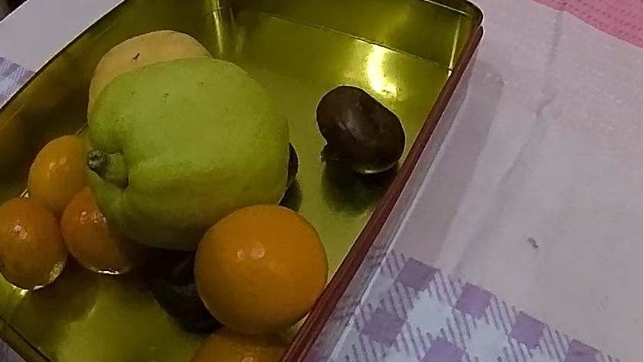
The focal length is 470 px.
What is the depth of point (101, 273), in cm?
18.7
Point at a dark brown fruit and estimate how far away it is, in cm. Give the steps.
Pixel: (363, 135)
Endpoints: (344, 165), (374, 99)
Span in pixels = sqrt((374 - 344)^2 + (165 - 99)^2) = 72 px
Real span: about 3.1 cm
Depth = focal length * real span / span in pixels = 470 * 3.1 / 72 = 20.2 cm
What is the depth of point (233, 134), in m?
0.132
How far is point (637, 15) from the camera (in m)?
0.299
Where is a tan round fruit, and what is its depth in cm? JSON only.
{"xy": [162, 45], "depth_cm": 19.1}
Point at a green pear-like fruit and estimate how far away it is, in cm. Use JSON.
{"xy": [188, 142], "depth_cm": 12.4}
